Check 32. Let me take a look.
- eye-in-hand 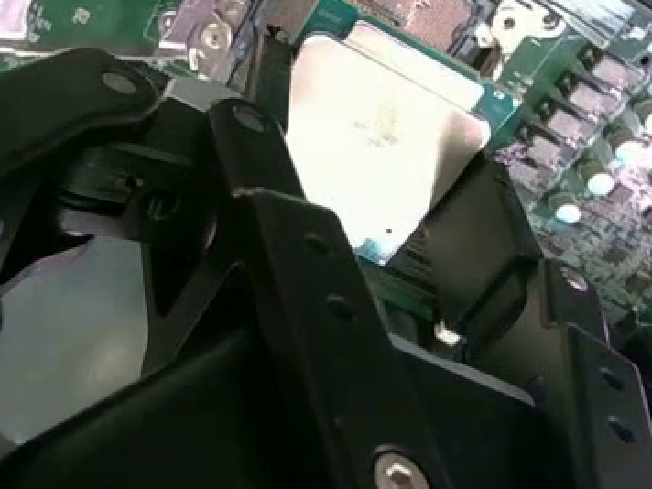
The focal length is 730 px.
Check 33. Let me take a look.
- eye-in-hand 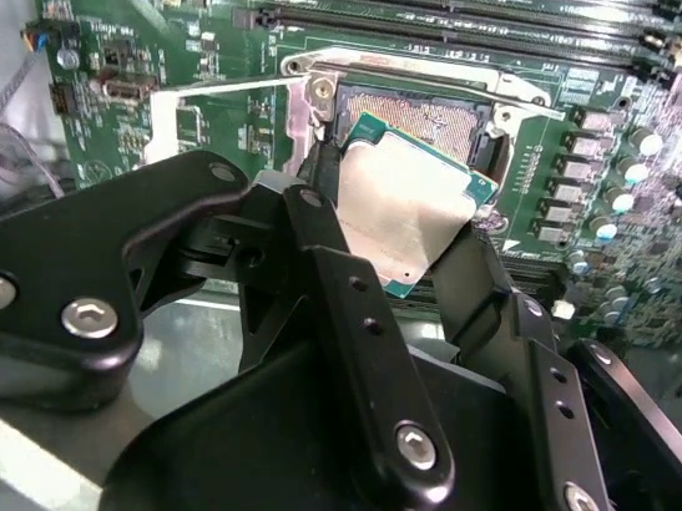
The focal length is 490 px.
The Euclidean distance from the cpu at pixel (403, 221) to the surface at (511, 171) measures 7.8 centimeters.
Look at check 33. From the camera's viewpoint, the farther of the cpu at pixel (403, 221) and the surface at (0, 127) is the surface at (0, 127).
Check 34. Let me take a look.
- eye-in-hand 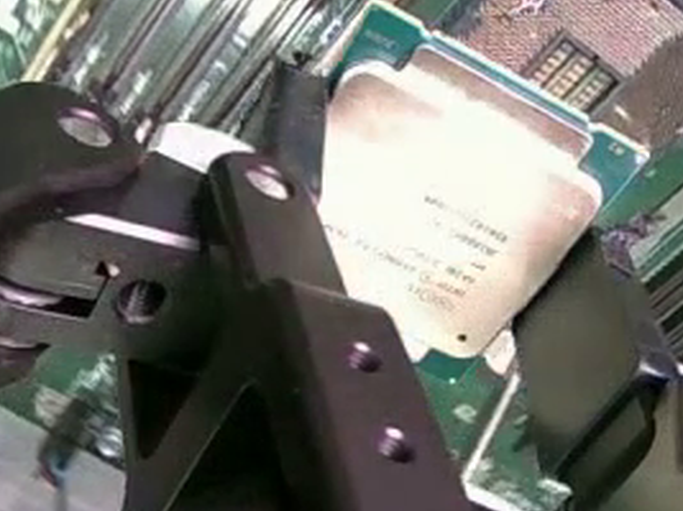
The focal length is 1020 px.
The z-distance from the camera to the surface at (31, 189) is 9.2 centimeters.
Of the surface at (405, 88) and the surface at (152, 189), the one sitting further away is the surface at (405, 88).
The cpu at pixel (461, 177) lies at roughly 14.3 centimeters from the camera.
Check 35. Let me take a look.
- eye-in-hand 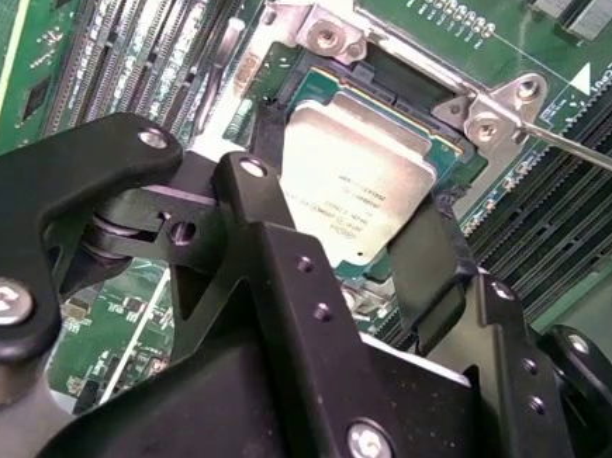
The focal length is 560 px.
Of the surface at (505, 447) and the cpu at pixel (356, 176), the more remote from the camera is the cpu at pixel (356, 176).
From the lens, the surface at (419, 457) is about 7.4 centimeters away.
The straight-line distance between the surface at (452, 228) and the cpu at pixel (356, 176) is 2.8 centimeters.
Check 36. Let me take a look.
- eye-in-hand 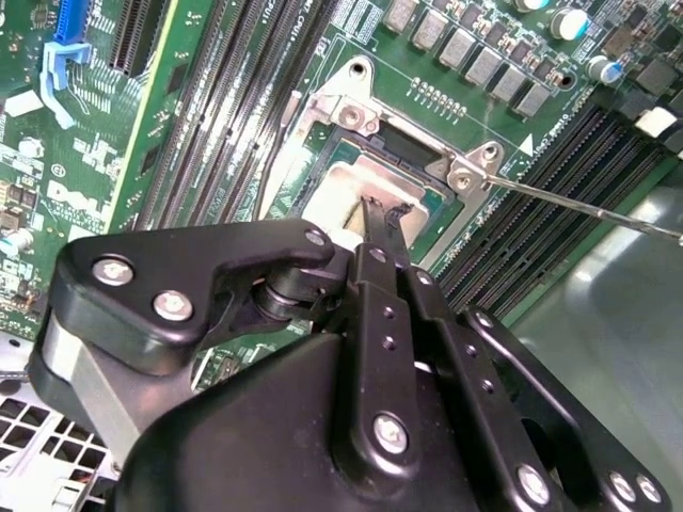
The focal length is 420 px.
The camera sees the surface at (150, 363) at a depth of 6.6 centimeters.
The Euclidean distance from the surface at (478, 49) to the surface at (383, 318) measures 9.6 centimeters.
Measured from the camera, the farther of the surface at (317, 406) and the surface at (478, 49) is the surface at (478, 49).
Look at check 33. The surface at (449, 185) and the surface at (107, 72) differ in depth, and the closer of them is the surface at (449, 185).
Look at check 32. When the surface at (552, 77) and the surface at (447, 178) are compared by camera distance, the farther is the surface at (552, 77).
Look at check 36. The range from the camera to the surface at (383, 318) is 8.9 centimeters.
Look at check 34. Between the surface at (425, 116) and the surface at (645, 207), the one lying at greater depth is the surface at (645, 207).
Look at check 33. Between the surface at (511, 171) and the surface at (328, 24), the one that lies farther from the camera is the surface at (511, 171).
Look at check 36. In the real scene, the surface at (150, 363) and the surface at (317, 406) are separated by 2.7 centimeters, point to point.
